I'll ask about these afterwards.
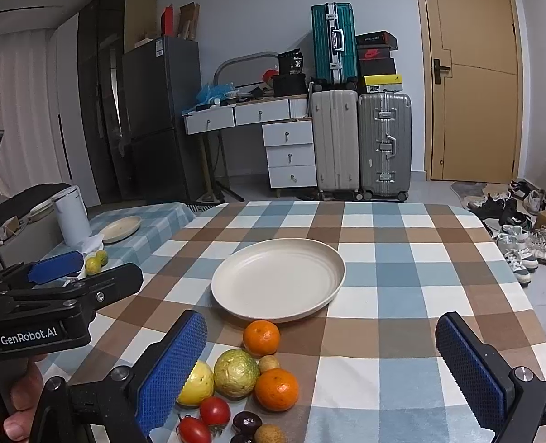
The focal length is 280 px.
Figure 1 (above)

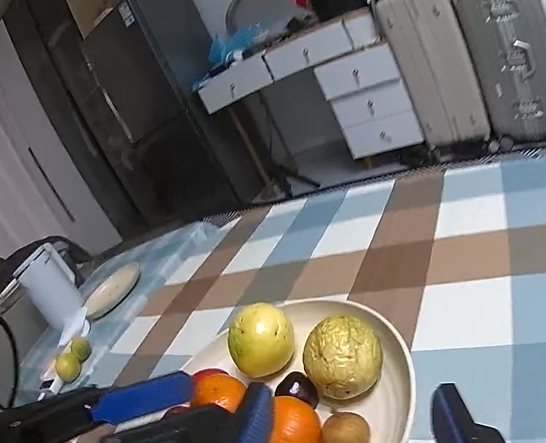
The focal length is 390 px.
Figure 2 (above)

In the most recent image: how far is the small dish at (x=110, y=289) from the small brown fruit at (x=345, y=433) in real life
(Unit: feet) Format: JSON {"result_ft": 3.0}
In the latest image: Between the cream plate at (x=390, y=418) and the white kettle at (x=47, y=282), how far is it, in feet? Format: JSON {"result_ft": 3.6}
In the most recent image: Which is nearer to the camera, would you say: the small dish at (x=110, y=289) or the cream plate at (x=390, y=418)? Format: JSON {"result": "cream plate"}
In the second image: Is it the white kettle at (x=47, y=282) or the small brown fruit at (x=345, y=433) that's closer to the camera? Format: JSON {"result": "small brown fruit"}
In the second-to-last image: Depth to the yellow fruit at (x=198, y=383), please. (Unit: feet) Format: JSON {"result_ft": 0.7}
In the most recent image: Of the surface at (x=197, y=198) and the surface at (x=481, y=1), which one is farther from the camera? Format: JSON {"result": "surface at (x=197, y=198)"}
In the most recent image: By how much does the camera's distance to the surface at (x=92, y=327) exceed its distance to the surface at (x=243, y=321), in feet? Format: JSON {"result_ft": 1.9}
